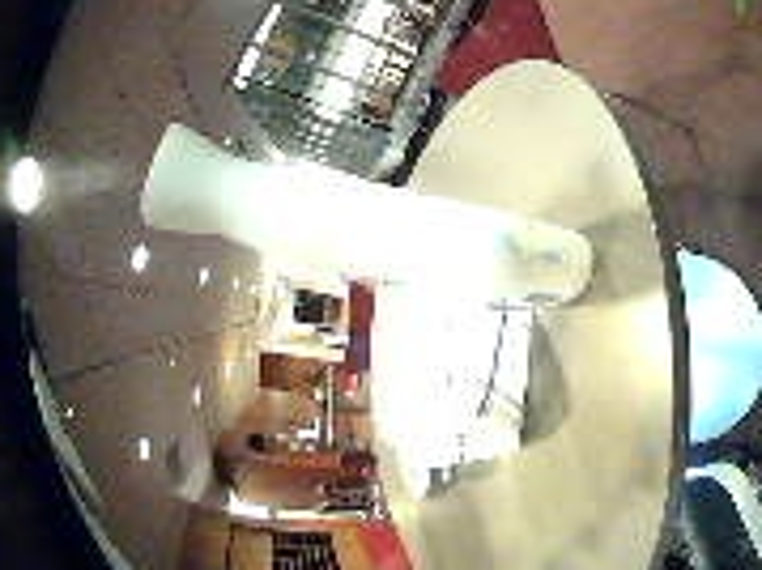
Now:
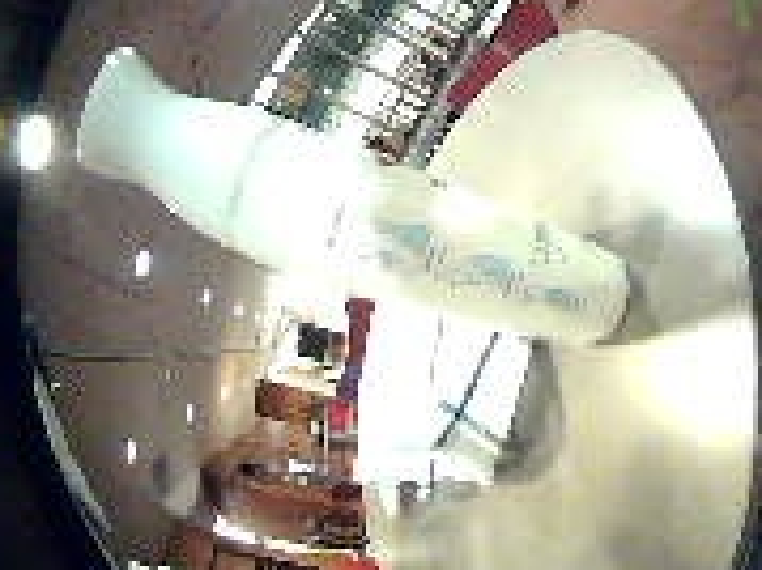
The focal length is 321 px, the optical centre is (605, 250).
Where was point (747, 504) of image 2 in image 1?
[657, 531]
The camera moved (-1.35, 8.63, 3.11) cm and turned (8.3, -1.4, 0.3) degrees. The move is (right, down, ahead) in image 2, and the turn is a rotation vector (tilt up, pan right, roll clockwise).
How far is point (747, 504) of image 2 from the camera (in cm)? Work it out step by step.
In image 1: (657, 531)
Lens distortion: too large to triangulate
Depth by eye ≈ 8.0 cm
